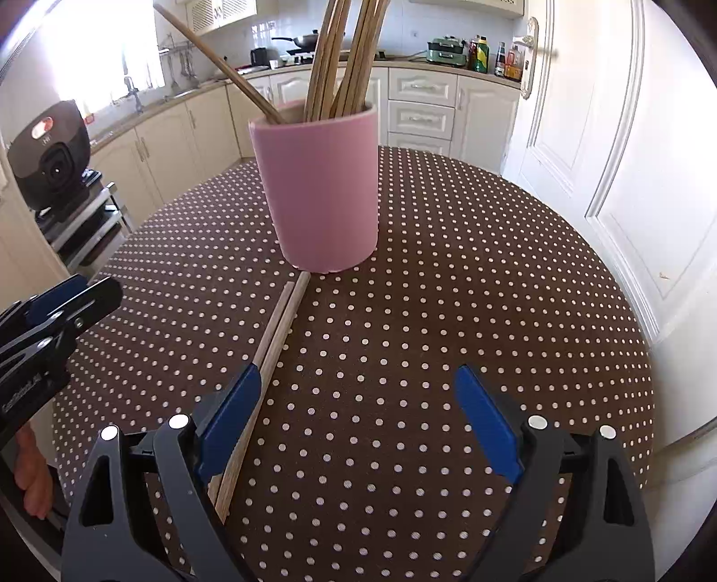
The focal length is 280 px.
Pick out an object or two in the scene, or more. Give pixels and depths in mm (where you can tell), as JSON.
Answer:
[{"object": "pink cylindrical holder", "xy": [323, 188], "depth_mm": 146}, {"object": "black appliance", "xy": [49, 156]}]

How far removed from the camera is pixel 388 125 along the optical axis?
145.3cm

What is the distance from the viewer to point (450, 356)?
151mm

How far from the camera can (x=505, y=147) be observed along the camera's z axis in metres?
1.312

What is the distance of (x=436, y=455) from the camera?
4.51 inches

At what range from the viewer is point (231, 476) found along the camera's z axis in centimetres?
10.5

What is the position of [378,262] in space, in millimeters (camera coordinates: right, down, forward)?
(15, -22, 201)

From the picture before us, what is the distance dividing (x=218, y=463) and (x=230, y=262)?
0.173 meters

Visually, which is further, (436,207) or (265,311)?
(436,207)

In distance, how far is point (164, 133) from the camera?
1091 millimetres

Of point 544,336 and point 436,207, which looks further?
point 436,207

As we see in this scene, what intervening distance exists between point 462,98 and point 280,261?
5.162 ft

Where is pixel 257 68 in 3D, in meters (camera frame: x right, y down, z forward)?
(-0.737, -1.645, 1.433)

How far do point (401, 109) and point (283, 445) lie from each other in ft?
5.590

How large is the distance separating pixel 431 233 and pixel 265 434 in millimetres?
191

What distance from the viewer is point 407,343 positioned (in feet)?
0.517

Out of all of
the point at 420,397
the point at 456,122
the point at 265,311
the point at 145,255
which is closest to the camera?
the point at 420,397

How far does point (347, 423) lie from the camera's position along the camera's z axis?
0.421 ft
